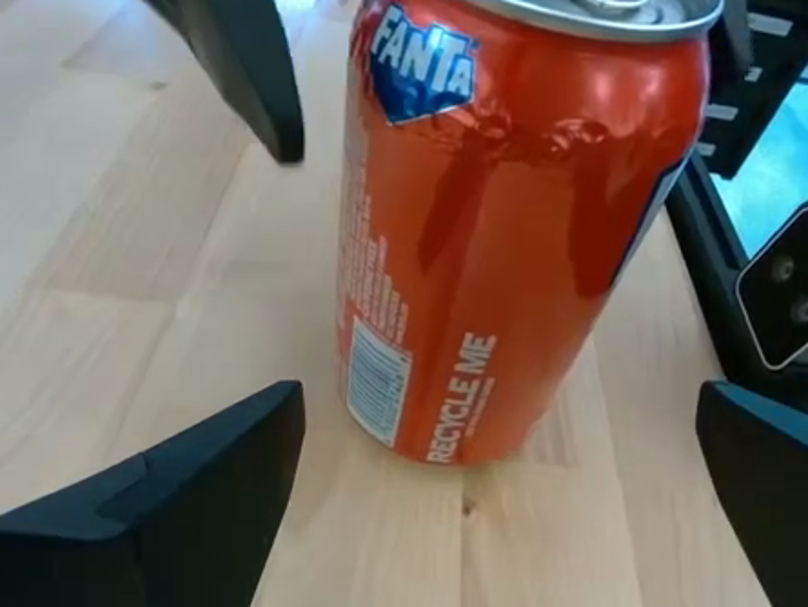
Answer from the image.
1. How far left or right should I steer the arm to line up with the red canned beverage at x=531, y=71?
right: 0.3 centimetres
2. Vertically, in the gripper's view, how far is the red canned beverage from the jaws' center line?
up: 5.8 centimetres
